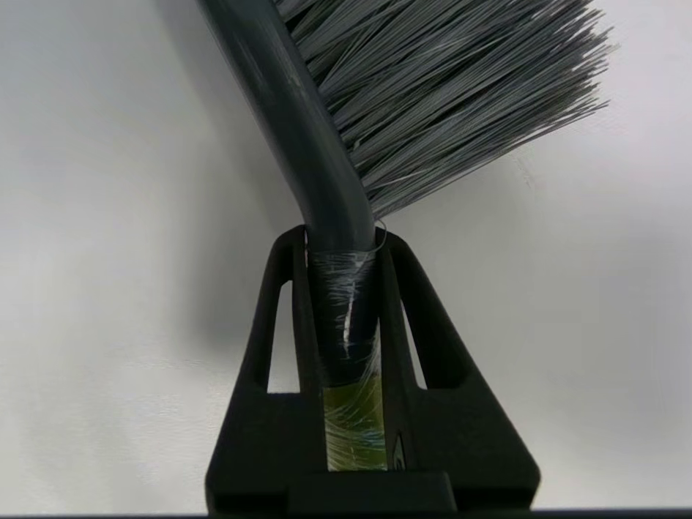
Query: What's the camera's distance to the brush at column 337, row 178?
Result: 0.128 m
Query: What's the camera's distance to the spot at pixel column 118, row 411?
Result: 0.140 m
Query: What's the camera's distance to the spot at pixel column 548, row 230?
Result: 0.160 m
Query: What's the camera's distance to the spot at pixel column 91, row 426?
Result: 0.138 m
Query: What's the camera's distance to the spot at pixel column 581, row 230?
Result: 0.161 m
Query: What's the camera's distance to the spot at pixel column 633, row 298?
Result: 0.163 m
